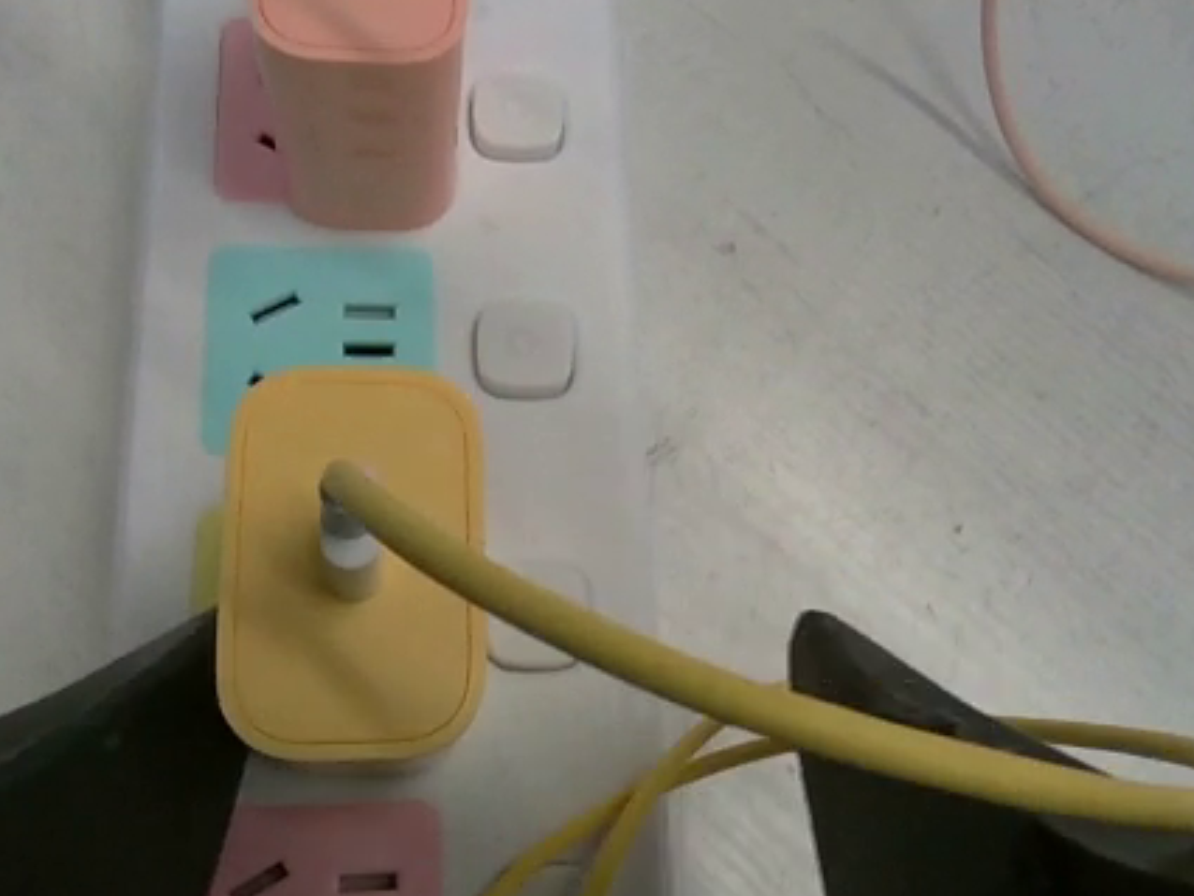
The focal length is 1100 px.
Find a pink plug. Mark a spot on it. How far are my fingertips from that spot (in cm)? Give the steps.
Where the fingertips would meet: pixel (521, 639), depth ≈ 14.9 cm
Pink plug: pixel (352, 82), depth ≈ 13.6 cm
Forward = object depth - fingertip depth = 13.6 - 14.9 = -1.3 cm
Right of the fingertips ≈ -2.0 cm
Down from the fingertips ≈ -7.0 cm
Distance = √(forward² + right² + down²) = √((-1.3)² + (-2.0)² + (-7.0)²) = 7.4 cm
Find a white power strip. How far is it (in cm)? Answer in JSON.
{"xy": [571, 183], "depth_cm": 17.8}
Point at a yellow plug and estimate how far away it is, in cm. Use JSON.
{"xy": [352, 563], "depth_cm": 10.7}
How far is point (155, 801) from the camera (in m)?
0.113
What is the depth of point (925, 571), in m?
0.203
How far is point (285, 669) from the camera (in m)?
0.111
